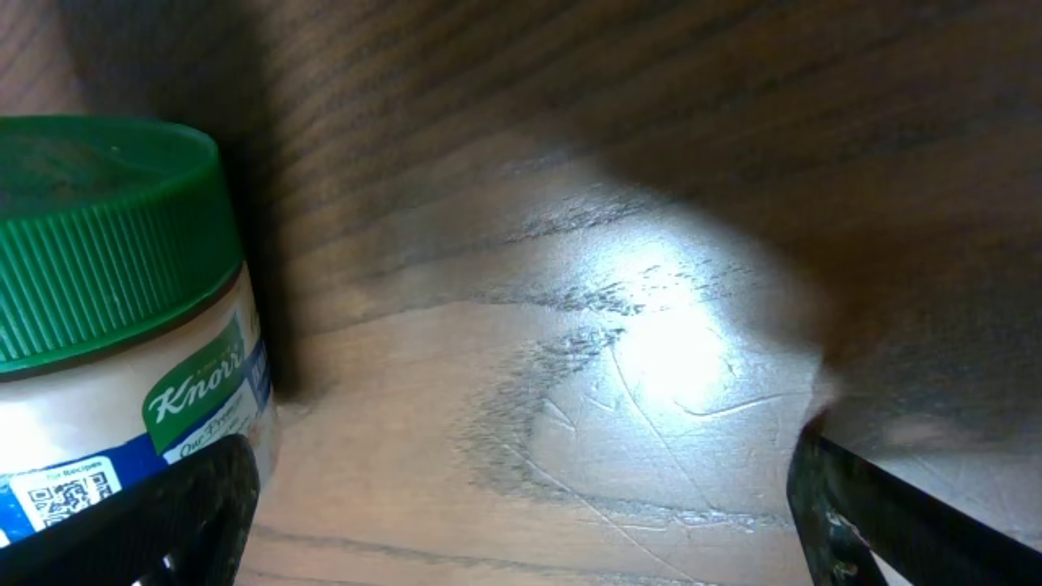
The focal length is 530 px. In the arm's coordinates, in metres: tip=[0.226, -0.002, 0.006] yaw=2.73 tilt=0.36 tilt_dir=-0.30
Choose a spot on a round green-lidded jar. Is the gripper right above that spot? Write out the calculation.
Round green-lidded jar: at (135, 380)
Where the gripper would land: (551, 412)
Error right in the image ~ -0.057 m
Error up in the image ~ 0.023 m
Image right, in the arm's axes = (cos(yaw), sin(yaw)) = (cos(2.73), sin(2.73)) = (-0.916, 0.400)
Image up, in the arm's axes = (-sin(yaw), cos(yaw)) = (-0.400, -0.916)
Move = error right * image right + error up * image up = -0.057 * (-0.916, 0.400) + 0.023 * (-0.400, -0.916) = (0.043, -0.044) m
Target = tip + move = (0.226, -0.002) + (0.043, -0.044) = (0.269, -0.046) m
Length of the move = sqrt(0.043**2 + (-0.044)**2) = 0.062 m
Lined up (within 0.02 m)? 0.062 >= 0.02, so no
